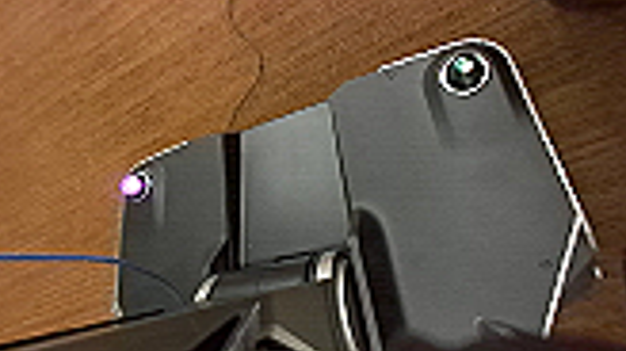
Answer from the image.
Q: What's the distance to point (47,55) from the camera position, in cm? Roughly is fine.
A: It's 116 centimetres away.
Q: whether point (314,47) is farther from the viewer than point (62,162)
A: No
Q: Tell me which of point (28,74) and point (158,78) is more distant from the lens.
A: Point (28,74) is more distant.
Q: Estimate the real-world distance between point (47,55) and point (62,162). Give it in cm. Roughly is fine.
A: Roughly 39 centimetres in a straight line.
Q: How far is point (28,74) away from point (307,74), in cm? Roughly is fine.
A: Estimated: 105 centimetres.
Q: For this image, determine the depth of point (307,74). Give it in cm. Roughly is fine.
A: Its depth is about 80 centimetres.
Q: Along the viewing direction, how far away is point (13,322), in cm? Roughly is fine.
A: About 112 centimetres.
